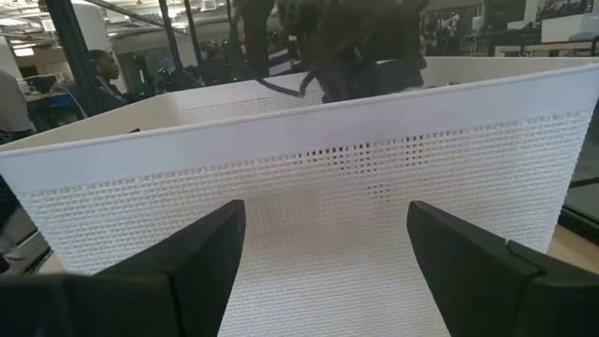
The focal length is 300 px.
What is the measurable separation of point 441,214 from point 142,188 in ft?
0.42

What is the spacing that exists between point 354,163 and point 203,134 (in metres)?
0.07

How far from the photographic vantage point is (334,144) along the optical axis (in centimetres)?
13.7

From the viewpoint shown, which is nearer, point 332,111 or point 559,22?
point 332,111

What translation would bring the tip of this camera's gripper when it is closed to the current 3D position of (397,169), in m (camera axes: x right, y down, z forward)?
(0.035, -0.018, 0.035)

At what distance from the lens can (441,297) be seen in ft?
0.29

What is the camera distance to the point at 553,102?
0.14m

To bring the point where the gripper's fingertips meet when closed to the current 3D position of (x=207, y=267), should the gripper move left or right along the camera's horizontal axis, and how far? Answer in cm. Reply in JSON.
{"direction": "left", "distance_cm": 3.3}

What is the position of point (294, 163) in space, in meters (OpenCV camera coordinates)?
(-0.003, -0.003, 0.140)

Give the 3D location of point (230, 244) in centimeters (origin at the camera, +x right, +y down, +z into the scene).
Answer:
(-2.0, 2.2, 9.0)

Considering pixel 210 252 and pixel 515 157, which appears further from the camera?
pixel 515 157

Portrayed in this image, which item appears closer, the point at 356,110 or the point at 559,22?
the point at 356,110

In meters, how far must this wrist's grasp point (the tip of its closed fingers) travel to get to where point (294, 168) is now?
0.04

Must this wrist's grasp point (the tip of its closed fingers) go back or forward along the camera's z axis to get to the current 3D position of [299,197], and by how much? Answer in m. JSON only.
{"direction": "forward", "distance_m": 0.035}

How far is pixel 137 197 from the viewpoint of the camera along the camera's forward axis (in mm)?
146

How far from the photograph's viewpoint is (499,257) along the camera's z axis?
0.217 ft

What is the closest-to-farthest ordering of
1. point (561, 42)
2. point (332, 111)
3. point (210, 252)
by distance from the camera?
point (210, 252), point (332, 111), point (561, 42)

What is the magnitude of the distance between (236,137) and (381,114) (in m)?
0.06

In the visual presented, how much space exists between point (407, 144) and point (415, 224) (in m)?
0.05

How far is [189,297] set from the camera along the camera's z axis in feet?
0.21

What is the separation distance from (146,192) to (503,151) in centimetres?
17.1

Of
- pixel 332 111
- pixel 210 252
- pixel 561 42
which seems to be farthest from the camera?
pixel 561 42

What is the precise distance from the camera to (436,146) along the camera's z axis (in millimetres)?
142

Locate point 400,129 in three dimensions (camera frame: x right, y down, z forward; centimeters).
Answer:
(4.4, -1.8, 13.6)

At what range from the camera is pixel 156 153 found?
5.36 inches

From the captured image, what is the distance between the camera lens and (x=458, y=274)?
0.08m

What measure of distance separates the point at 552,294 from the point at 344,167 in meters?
0.09
